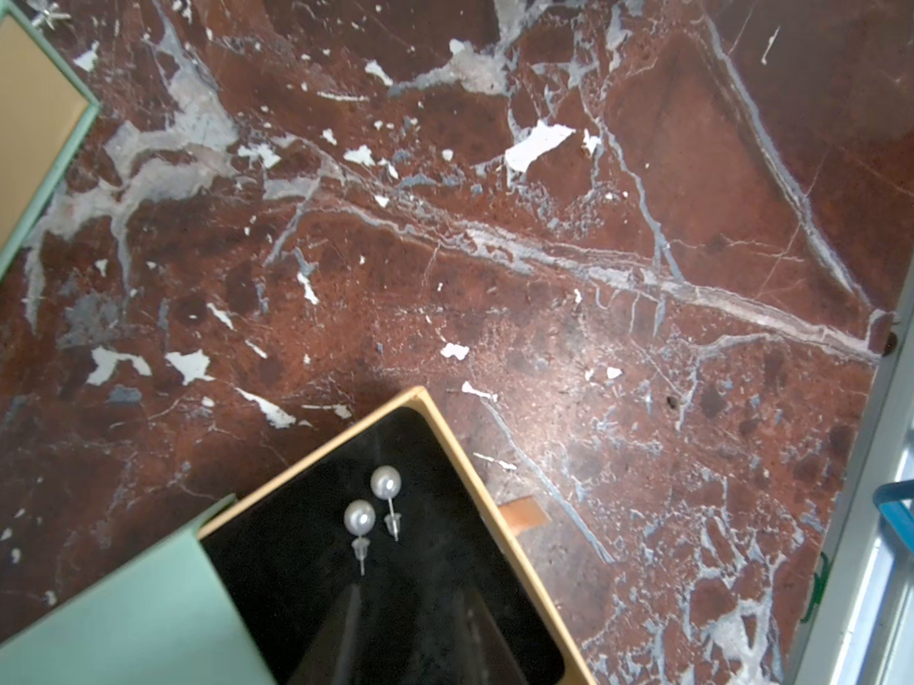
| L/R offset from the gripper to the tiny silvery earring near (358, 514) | left 1.3cm |
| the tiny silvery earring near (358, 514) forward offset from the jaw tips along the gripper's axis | 1.8cm |
